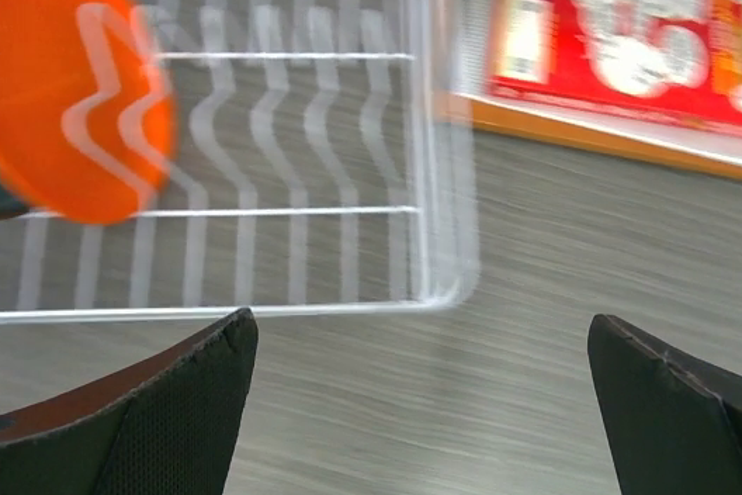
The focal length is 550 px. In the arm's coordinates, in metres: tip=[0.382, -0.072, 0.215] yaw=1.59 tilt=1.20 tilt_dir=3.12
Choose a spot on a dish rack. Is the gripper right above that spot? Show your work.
Dish rack: at (342, 213)
Going straight down, the gripper lands at: (396, 393)
Offset right in the image ~ -0.038 m
Offset up in the image ~ 0.114 m
Image right, in the arm's axes = (cos(yaw), sin(yaw)) = (cos(1.59), sin(1.59)) = (-0.019, 1.000)
Image up, in the arm's axes = (-sin(yaw), cos(yaw)) = (-1.000, -0.019)
Move = offset right * image right + offset up * image up = -0.038 * (-0.019, 1.000) + 0.114 * (-1.000, -0.019) = (-0.113, -0.040) m
Target = tip + move = (0.382, -0.072) + (-0.113, -0.040) = (0.269, -0.112) m
Length of the move = sqrt((-0.113)**2 + (-0.040)**2) = 0.120 m
Lined up (within 0.02 m)? 0.120 >= 0.02, so no
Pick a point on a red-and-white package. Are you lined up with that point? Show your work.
Red-and-white package: at (630, 40)
Going straight down, the gripper lands at: (396, 393)
Offset right in the image ~ 0.151 m
Offset up in the image ~ 0.230 m
Image right, in the arm's axes = (cos(yaw), sin(yaw)) = (cos(1.59), sin(1.59)) = (-0.019, 1.000)
Image up, in the arm's axes = (-sin(yaw), cos(yaw)) = (-1.000, -0.019)
Move = offset right * image right + offset up * image up = 0.151 * (-0.019, 1.000) + 0.230 * (-1.000, -0.019) = (-0.233, 0.147) m
Target = tip + move = (0.382, -0.072) + (-0.233, 0.147) = (0.149, 0.075) m
Length of the move = sqrt((-0.233)**2 + 0.147**2) = 0.275 m
Lined up (within 0.02 m)? 0.275 >= 0.02, so no
